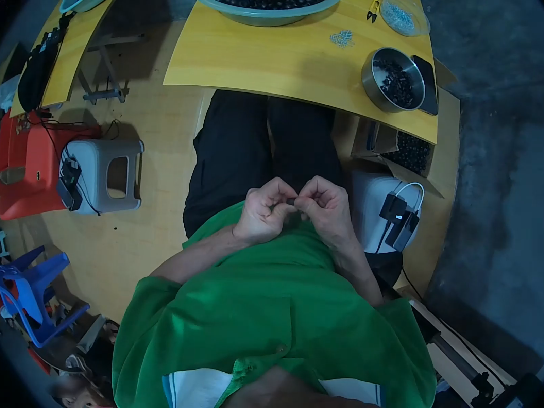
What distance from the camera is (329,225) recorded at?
0.27 meters

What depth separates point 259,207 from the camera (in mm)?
278

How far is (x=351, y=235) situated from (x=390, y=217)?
382 millimetres

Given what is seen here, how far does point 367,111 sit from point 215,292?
385 mm

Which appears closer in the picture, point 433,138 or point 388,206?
point 433,138

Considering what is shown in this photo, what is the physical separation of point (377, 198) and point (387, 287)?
1.842 feet

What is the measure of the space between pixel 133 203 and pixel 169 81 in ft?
2.08

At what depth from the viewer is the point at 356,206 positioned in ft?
2.04

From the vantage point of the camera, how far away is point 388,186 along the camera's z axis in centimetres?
57.9

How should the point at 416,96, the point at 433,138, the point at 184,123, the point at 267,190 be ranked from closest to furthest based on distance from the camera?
1. the point at 267,190
2. the point at 416,96
3. the point at 433,138
4. the point at 184,123

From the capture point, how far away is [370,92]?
329 millimetres

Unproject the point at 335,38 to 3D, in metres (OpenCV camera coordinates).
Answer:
(0.121, -0.325, 0.304)

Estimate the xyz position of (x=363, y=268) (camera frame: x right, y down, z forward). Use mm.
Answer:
(144, 105, 300)

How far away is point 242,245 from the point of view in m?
0.30

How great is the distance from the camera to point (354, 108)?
33.7 cm

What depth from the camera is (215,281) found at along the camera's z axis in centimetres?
23.2

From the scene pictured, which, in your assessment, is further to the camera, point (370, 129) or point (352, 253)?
point (370, 129)

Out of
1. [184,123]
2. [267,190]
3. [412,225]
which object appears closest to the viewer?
[267,190]

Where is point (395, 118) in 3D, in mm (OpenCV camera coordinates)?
(248, -171, 343)

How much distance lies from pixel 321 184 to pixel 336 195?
0.084 feet

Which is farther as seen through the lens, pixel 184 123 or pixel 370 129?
pixel 184 123

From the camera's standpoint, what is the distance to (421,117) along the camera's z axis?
348 millimetres

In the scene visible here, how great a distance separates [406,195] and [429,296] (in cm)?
96.6
